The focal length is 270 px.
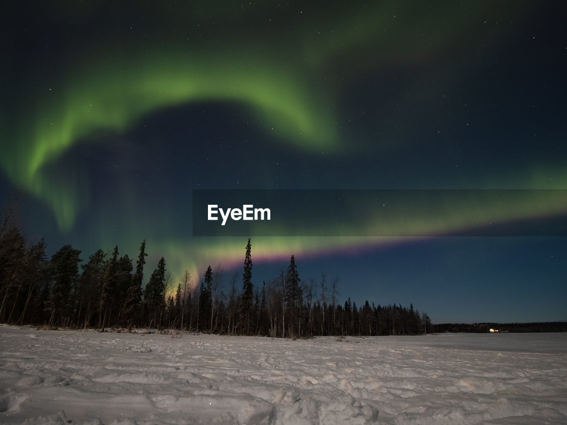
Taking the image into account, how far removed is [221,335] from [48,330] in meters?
15.2

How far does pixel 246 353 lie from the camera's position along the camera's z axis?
25.5 feet

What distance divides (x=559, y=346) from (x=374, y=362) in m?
15.6

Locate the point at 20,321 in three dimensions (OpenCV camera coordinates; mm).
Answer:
(-32045, 13441, 33627)

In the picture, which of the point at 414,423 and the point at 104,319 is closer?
the point at 414,423

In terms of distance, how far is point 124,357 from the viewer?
17.6ft

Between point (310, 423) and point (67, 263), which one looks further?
point (67, 263)

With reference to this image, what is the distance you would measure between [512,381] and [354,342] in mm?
17955

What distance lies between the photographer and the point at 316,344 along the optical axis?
1653cm

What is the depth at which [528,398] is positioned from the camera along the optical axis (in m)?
3.04

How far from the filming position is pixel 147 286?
182ft

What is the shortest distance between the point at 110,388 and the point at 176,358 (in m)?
3.18

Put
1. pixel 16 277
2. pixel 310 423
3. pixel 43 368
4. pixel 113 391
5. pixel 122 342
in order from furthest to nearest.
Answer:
pixel 16 277 > pixel 122 342 > pixel 43 368 > pixel 113 391 > pixel 310 423

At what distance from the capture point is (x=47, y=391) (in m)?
2.62

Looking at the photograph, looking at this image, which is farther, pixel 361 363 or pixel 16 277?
pixel 16 277

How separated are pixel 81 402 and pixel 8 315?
60.2m

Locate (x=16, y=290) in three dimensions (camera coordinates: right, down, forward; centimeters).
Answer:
(-3825, 1136, 3956)

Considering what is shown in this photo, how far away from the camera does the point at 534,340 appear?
24916mm

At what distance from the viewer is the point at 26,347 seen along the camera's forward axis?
613cm

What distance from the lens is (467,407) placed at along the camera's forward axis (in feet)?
8.75

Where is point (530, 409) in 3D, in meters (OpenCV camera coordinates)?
(2.38, 1.91, 2.55)

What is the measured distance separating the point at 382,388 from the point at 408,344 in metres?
16.6

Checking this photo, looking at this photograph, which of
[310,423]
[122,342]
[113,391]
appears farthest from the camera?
[122,342]
